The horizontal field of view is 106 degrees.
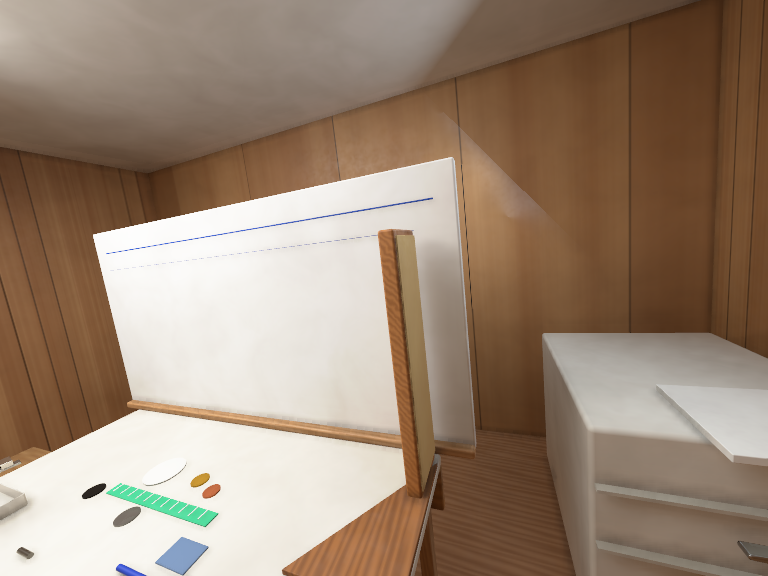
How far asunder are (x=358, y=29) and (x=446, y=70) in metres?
0.724

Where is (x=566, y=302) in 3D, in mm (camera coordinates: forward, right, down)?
(2043, 1278, 102)

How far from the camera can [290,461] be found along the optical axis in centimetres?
120.3

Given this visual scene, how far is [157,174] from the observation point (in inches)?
127.41

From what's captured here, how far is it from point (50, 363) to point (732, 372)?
449.4 centimetres

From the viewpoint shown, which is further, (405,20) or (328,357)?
(405,20)

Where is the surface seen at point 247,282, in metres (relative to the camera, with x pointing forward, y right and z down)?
(1.403, -0.657, -0.026)

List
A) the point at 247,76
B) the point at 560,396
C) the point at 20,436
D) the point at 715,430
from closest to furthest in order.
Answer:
1. the point at 715,430
2. the point at 560,396
3. the point at 247,76
4. the point at 20,436

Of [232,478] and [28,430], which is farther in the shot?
[28,430]

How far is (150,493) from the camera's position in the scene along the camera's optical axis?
43.62 inches

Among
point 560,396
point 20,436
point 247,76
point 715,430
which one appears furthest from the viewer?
point 20,436

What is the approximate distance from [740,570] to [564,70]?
2.424m

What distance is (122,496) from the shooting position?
3.638 ft

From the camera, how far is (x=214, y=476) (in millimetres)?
1167

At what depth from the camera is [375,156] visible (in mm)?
2346

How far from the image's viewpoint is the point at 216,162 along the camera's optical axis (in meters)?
2.920

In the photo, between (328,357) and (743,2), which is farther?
(743,2)

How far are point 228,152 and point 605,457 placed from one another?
349.0 cm

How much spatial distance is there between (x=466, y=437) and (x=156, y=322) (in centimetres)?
177.8

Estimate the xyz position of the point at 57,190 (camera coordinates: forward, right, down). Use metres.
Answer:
(2.596, -2.906, -0.868)

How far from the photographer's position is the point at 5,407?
225.7cm

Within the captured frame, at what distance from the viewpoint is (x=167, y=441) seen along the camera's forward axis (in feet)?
4.746

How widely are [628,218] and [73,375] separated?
457.7cm
